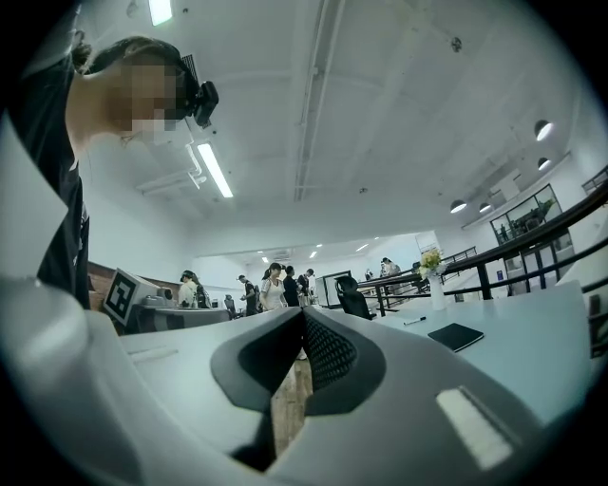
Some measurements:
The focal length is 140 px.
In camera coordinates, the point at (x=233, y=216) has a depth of 3562mm.
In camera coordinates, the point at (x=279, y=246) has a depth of 3455mm.
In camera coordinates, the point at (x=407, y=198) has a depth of 4141mm.
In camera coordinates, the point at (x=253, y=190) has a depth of 3283mm.
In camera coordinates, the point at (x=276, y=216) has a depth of 3656mm.
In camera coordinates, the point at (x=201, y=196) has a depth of 2744mm.
